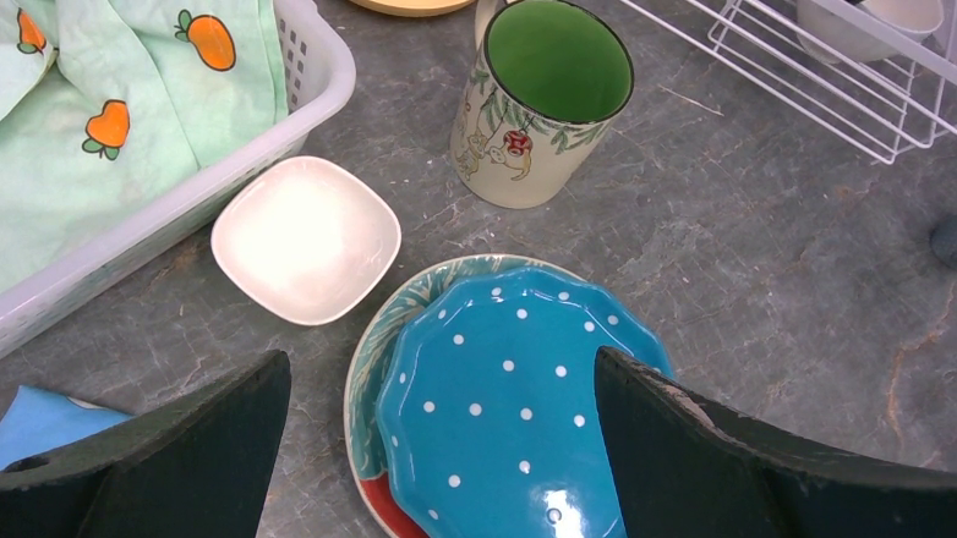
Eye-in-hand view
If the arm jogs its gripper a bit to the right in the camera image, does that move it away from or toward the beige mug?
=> Toward.
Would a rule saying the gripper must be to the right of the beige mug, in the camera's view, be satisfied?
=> No.
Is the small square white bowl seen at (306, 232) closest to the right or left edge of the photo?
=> Left.
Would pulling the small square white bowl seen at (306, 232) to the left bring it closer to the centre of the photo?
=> No.
